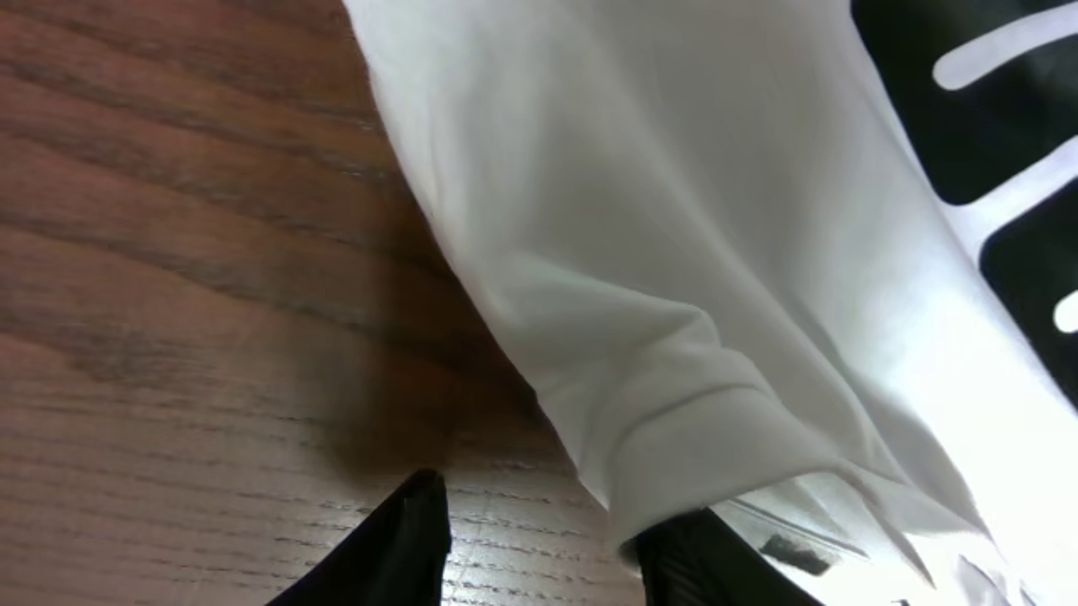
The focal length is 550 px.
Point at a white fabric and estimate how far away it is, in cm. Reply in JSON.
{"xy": [753, 329], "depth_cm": 10.5}
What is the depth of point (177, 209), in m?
0.097
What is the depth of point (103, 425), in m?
0.100
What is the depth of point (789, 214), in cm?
10.3
